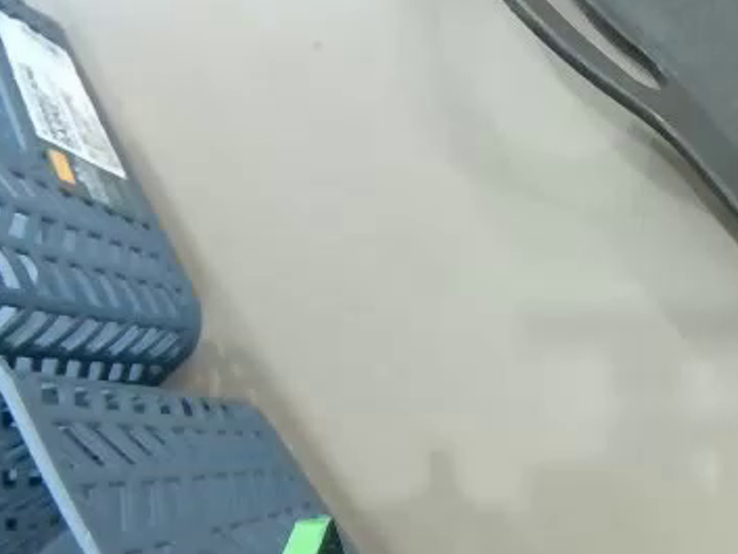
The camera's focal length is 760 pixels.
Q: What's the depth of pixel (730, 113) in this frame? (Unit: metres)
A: 0.226
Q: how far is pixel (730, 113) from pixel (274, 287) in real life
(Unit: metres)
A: 0.173
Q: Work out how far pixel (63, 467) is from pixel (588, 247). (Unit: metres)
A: 0.172
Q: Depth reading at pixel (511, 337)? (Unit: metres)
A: 0.248
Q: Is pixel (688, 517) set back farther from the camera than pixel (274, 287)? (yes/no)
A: no
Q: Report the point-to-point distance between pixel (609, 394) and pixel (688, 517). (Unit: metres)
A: 0.048
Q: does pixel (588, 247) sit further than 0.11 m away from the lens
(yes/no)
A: yes
